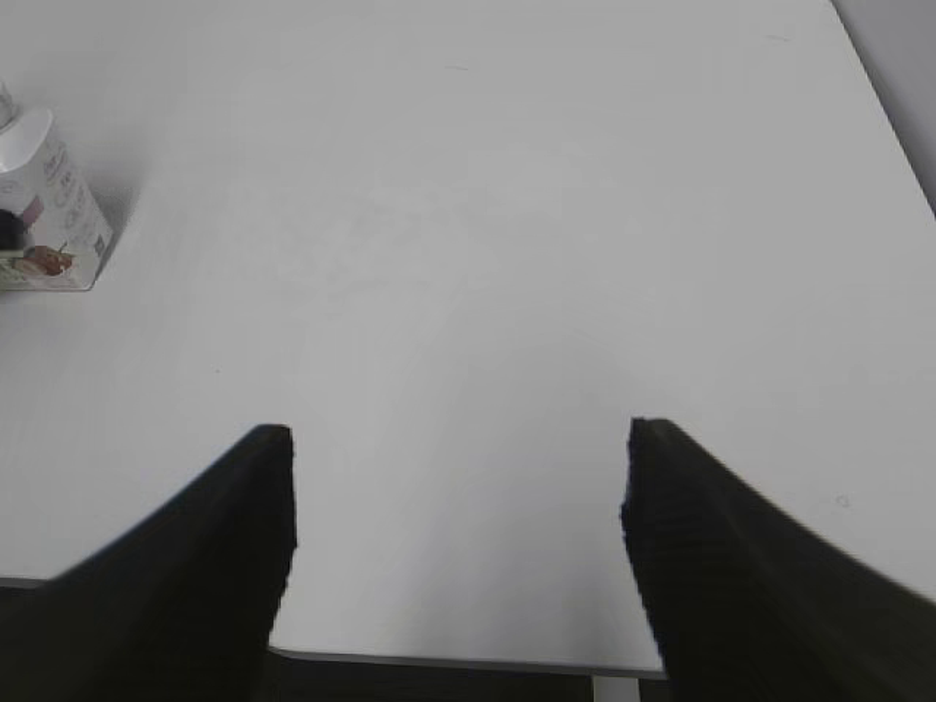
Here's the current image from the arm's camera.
> Is the bottle sitting left or right of the fingertips?
left
> how far in front of the tool tip is the bottle, along the approach
Report lengths in millimeters.
284
